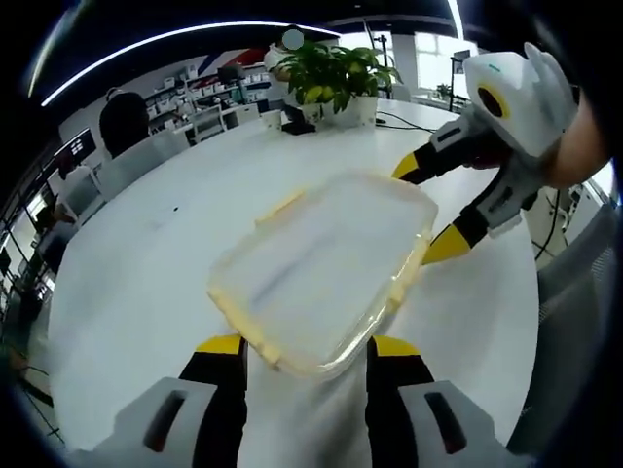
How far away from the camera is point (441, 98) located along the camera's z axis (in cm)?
243.0

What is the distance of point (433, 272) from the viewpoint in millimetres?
182

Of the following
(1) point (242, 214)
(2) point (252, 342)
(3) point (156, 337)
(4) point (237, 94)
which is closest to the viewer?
(2) point (252, 342)

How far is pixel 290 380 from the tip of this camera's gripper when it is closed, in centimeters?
5.6

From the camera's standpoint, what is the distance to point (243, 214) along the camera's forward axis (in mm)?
293

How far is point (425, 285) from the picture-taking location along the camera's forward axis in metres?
0.17

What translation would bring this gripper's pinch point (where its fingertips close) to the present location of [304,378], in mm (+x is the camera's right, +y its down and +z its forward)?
(-1, 53, 6)

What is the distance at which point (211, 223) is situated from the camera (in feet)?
0.95

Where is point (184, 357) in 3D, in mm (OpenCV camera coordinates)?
(-117, 109, 145)

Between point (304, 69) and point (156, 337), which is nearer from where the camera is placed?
point (156, 337)

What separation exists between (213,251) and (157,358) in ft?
0.50

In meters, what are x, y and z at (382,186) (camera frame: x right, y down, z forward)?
(0.070, -0.052, 0.182)

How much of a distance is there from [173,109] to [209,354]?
563.8 centimetres

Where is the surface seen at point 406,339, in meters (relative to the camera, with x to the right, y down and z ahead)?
(0.081, 0.081, 0.141)

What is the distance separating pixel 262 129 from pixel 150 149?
0.54m

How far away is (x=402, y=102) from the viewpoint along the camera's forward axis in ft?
3.95

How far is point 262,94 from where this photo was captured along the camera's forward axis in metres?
4.41

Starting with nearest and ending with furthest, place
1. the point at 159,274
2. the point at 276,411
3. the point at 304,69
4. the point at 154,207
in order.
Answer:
the point at 276,411 < the point at 159,274 < the point at 154,207 < the point at 304,69

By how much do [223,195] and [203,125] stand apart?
278.5 centimetres

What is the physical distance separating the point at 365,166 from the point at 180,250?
0.35 metres

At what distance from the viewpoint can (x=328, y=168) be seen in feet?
1.22

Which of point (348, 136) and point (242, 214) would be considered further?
point (348, 136)

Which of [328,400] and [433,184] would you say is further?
[433,184]

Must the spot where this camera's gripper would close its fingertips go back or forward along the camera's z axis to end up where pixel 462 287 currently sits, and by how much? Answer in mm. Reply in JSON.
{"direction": "forward", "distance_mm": 38}

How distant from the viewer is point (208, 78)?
372.1 cm

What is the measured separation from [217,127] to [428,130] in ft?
9.30

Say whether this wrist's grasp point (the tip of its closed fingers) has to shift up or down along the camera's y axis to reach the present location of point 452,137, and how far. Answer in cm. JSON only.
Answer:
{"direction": "up", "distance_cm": 14.1}
